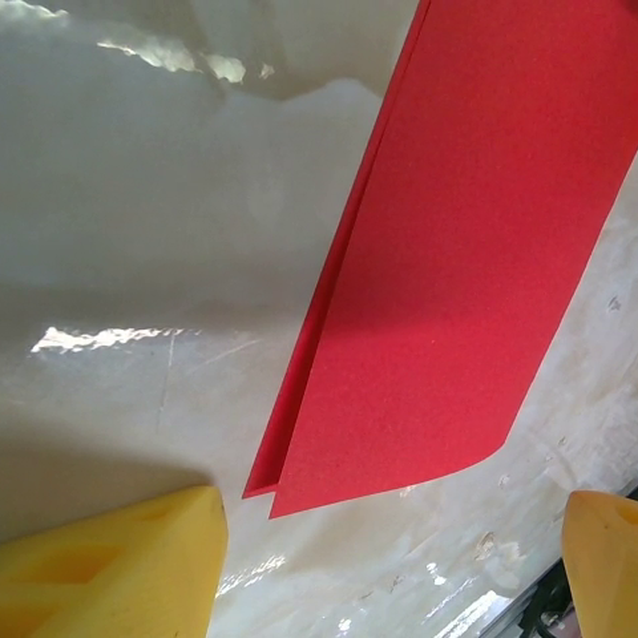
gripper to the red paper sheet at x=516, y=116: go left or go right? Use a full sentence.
Relative to the gripper, the red paper sheet at x=516, y=116 is on the right.
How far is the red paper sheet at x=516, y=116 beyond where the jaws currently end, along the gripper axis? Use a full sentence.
The forward distance from the fingertips along the tool axis to the red paper sheet at x=516, y=116 is 4.1 cm.
